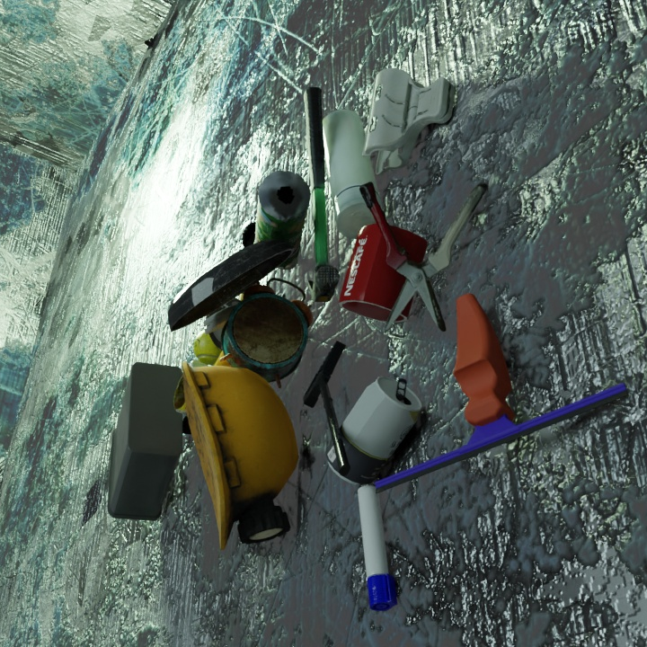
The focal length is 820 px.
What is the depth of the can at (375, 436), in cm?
91.3
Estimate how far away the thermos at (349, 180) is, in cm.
117.8
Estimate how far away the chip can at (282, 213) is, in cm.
119.0
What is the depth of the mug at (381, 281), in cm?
100.5
